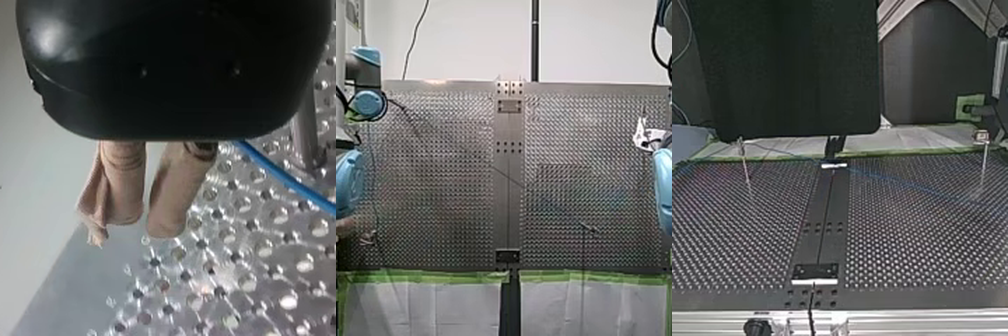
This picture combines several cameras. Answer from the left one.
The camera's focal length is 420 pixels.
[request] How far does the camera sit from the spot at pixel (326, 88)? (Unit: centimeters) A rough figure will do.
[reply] That's 27 cm.
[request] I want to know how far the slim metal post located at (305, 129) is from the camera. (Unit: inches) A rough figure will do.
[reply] Looks like 9 in.
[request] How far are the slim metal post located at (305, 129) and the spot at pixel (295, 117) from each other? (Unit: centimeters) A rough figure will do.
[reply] roughly 1 cm
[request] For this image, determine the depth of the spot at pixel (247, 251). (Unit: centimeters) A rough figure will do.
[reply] Roughly 23 cm from the viewpoint.
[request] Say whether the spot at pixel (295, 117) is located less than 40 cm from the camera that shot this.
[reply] Yes.
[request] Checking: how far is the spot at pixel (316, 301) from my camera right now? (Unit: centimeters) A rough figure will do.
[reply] Roughly 20 cm.
